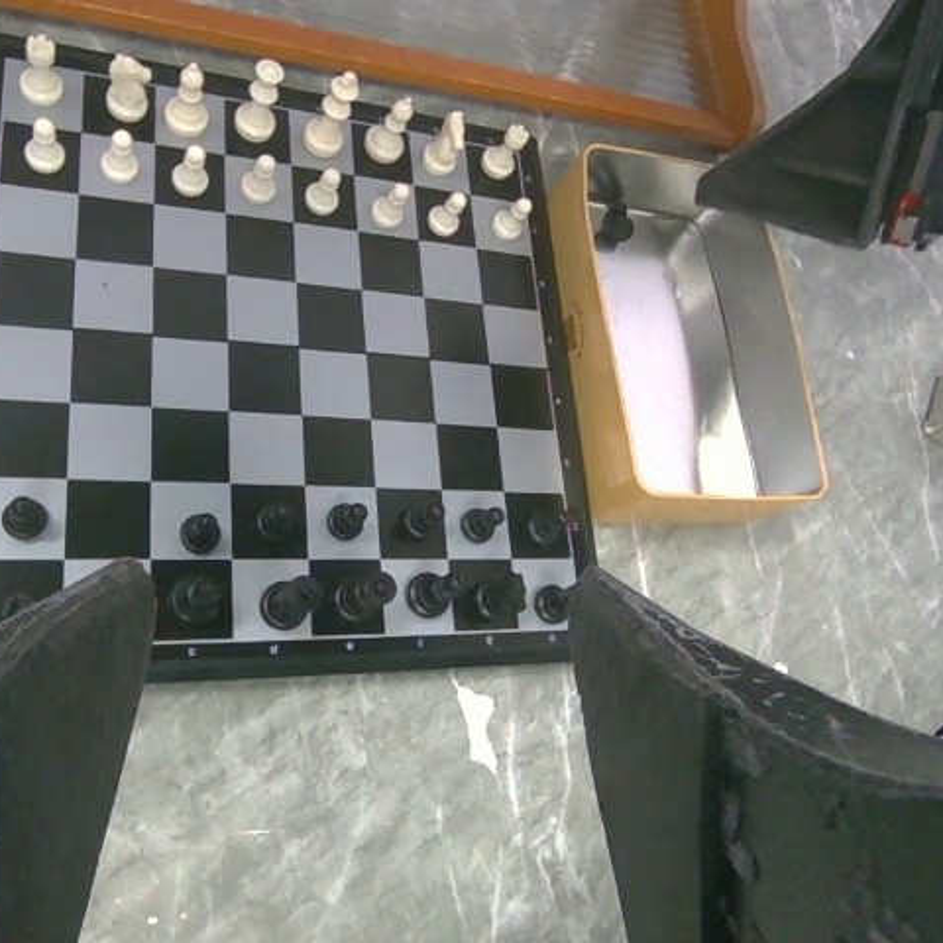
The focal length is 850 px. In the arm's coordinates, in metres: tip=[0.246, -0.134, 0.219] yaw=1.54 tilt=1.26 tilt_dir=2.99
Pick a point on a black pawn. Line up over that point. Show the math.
Black pawn: at (22, 515)
Going straight down, the gripper lands at: (192, 690)
Gap right in the picture ≈ -0.070 m
Gap up in the picture ≈ 0.058 m
Picture right, in the arm's axes = (cos(yaw), sin(yaw)) = (cos(1.54), sin(1.54)) = (0.031, 1.000)
Picture up, in the arm's axes = (-sin(yaw), cos(yaw)) = (-1.000, 0.031)
Move = gap right · picture right + gap up · picture up = -0.070 · (0.031, 1.000) + 0.058 · (-1.000, 0.031) = (-0.060, -0.068) m
Target = tip + move = (0.246, -0.134) + (-0.060, -0.068) = (0.186, -0.202) m
Distance to move = √((-0.060)² + (-0.068)²) = 0.091 m
Already lined up (within 0.02 m)? 0.091 ≥ 0.02, so no
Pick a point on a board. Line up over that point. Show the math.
Board: at (224, 354)
Going straight down, the gripper lands at: (192, 690)
Gap right in the picture ≈ -0.001 m
Gap up in the picture ≈ 0.139 m
Picture right, in the arm's axes = (cos(yaw), sin(yaw)) = (cos(1.54), sin(1.54)) = (0.031, 1.000)
Picture up, in the arm's axes = (-sin(yaw), cos(yaw)) = (-1.000, 0.031)
Move = gap right · picture right + gap up · picture up = -0.001 · (0.031, 1.000) + 0.139 · (-1.000, 0.031) = (-0.139, 0.003) m
Target = tip + move = (0.246, -0.134) + (-0.139, 0.003) = (0.107, -0.131) m
Distance to move = √((-0.139)² + 0.003²) = 0.139 m
Already lined up (within 0.02 m)? 0.139 ≥ 0.02, so no
